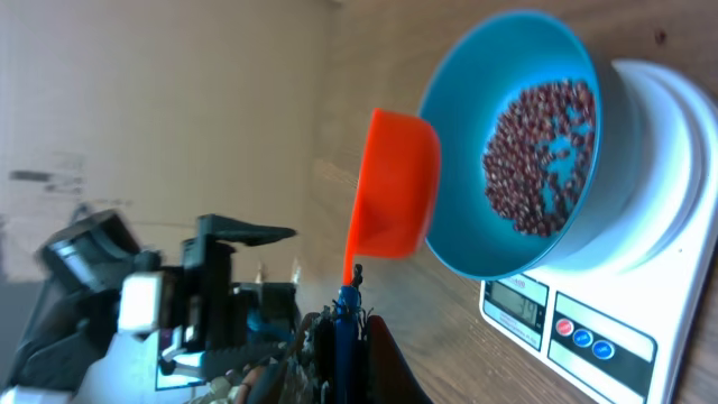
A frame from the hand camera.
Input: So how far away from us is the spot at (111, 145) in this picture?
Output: 810mm
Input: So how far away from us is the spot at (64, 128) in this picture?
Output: 772mm
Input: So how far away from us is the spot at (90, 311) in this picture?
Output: 334mm
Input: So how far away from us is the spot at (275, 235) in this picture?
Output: 337mm
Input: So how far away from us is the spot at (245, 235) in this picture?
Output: 332mm
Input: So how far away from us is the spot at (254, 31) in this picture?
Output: 852mm
